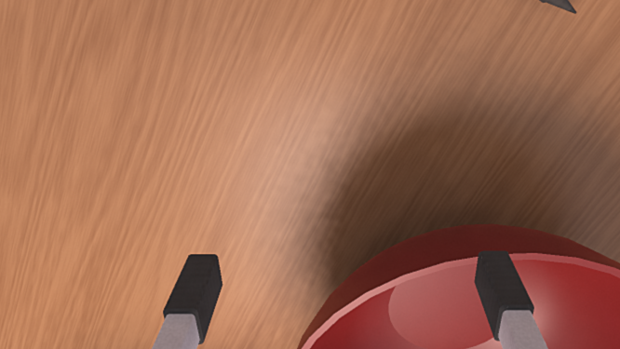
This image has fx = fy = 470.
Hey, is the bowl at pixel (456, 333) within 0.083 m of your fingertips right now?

nope

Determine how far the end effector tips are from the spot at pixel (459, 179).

0.109 m

